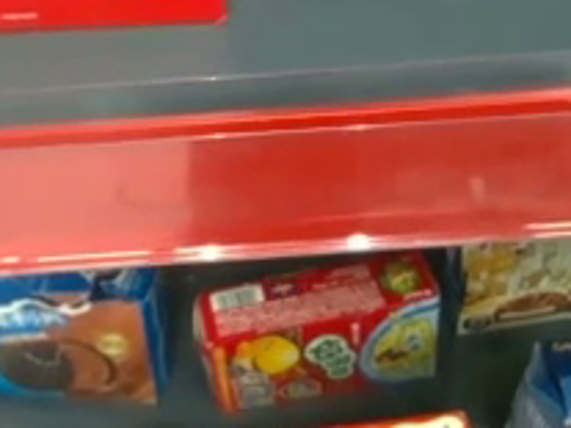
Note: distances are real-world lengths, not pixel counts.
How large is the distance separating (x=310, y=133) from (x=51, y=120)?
66 millimetres

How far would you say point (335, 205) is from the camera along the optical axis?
0.771 feet

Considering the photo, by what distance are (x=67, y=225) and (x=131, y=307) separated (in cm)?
34.6

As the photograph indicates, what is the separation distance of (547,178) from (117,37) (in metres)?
0.119

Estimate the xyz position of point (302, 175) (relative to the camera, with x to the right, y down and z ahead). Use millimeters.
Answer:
(4, -10, 231)

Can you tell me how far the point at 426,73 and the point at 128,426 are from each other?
460 mm

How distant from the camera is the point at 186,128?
0.224 m

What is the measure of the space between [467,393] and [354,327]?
0.359 feet

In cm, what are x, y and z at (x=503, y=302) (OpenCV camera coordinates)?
(15.6, 6.3, 64.2)

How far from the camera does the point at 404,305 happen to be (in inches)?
22.96

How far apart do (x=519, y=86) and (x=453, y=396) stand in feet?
1.439

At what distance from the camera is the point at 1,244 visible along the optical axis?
0.235 meters

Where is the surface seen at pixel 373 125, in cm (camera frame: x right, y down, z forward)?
(2.2, -2.2, 22.6)

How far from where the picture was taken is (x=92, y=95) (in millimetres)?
227

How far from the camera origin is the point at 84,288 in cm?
57.1

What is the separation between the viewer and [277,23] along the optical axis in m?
0.239

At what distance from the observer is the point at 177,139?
22.5 cm

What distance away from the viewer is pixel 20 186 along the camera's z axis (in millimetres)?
229
